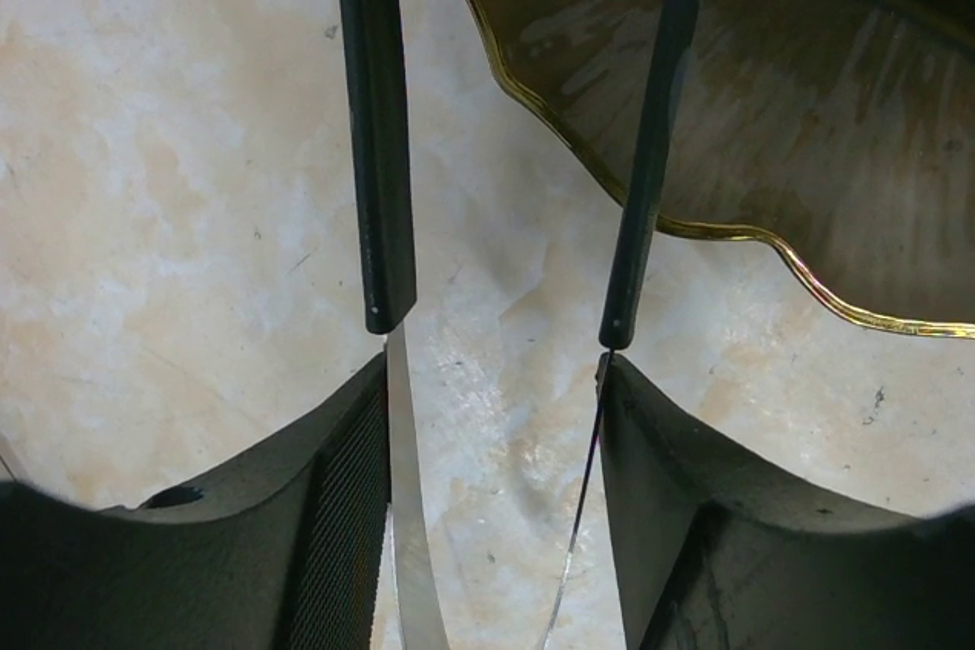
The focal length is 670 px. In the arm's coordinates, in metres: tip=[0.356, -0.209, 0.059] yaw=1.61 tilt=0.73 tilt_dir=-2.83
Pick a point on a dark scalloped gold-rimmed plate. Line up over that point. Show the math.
Dark scalloped gold-rimmed plate: pixel (934, 188)
Going straight down, the gripper lands at: (533, 325)
Gap right in the picture ≈ 0.089 m
Gap up in the picture ≈ 0.041 m
Picture right, in the arm's axes = (cos(yaw), sin(yaw)) = (cos(1.61), sin(1.61)) = (-0.039, 0.999)
Picture up, in the arm's axes = (-sin(yaw), cos(yaw)) = (-0.999, -0.039)
Move = gap right * picture right + gap up * picture up = 0.089 * (-0.039, 0.999) + 0.041 * (-0.999, -0.039) = (-0.044, 0.087) m
Goal = tip + move = (0.356, -0.209) + (-0.044, 0.087) = (0.312, -0.122) m
Length of the move = sqrt((-0.044)^2 + 0.087^2) = 0.097 m
Already lined up (within 0.02 m)? 0.097 >= 0.02, so no
